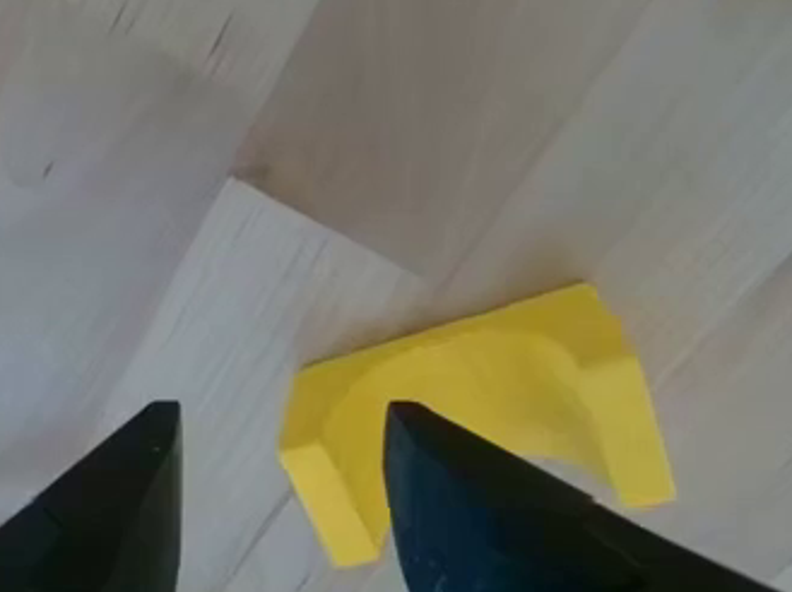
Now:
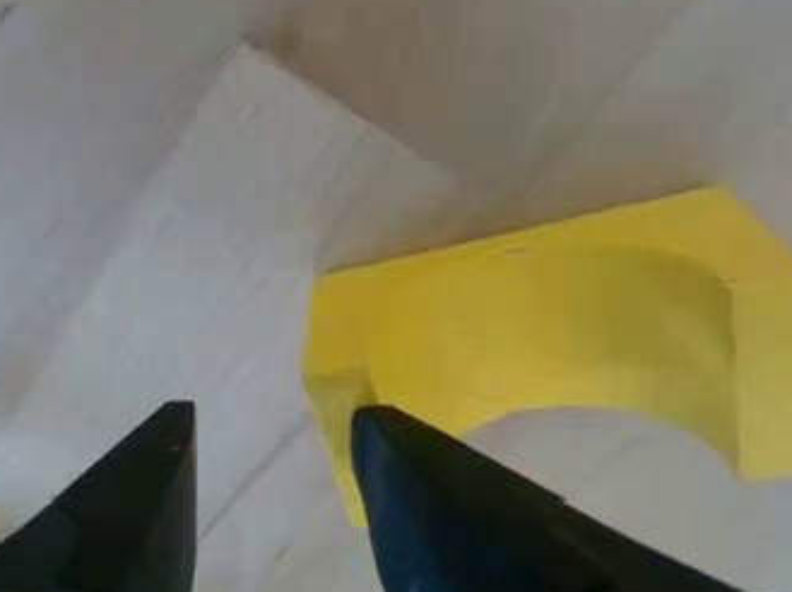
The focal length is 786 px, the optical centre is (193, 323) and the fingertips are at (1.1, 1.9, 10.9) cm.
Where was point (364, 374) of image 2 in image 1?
[335, 450]
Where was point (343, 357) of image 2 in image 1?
[317, 435]
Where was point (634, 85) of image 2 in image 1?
[518, 203]
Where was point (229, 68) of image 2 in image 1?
[220, 196]
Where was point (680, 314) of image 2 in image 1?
[564, 387]
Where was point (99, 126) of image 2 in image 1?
[122, 248]
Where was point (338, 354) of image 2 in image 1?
[313, 434]
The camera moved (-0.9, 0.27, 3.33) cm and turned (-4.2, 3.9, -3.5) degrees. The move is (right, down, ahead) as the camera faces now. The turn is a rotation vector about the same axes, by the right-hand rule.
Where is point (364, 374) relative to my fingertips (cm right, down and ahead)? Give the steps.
Same point in image 1: (335, 450)
Lens distortion: small
Without the rotation = (335, 450) rotated by (4.2, -3.9, 3.5) degrees = (273, 397)
Disparity in x = 273 - 364 = -91 px
Pixels from centre = 273 - 193 = 80 px
Depth = (focal length * move right - pixels from centre * move ahead) / disparity = (786 * (-0.9) - 80 * 3.33) / (-91) = (-707.4 - 266.4) / (-91) = -973.8 / (-91) = 10.7 cm
Right of the camera = (x - centre x) * depth / focal length = (364 - 193) * 10.7 / 786 = 2.3 cm
Down from the camera = (y - centre y) * depth / focal length = (374 - 323) * 10.7 / 786 = 0.7 cm
From the fingertips = (right, down, depth) - fingertips = (2.3, 0.7, 10.7) - (1.1, 1.9, 10.9) = (1.2, -1.2, -0.2) cm
Is that point where the fingertips would close? maybe
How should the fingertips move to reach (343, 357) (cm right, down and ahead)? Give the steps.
Same point in image 1: (317, 435)
Lens distortion: small
Without the rotation = (317, 435) rotated by (4.2, -3.9, 3.5) degrees = (257, 382)
Disparity in x = 257 - 343 = -86 px
Pixels from centre = 257 - 193 = 64 px
Depth = (focal length * move right - pixels from centre * move ahead) / disparity = (786 * (-0.9) - 64 * 3.33) / (-86) = (-707.4 - 213.12) / (-86) = -920.52 / (-86) = 10.7 cm
Right of the camera = (x - centre x) * depth / focal length = (343 - 193) * 10.7 / 786 = 2.0 cm
Down from the camera = (y - centre y) * depth / focal length = (357 - 323) * 10.7 / 786 = 0.5 cm
From the fingertips = (right, down, depth) - fingertips = (2.0, 0.5, 10.7) - (1.1, 1.9, 10.9) = (0.9, -1.4, -0.2) cm
Is that point where the fingertips would close? maybe
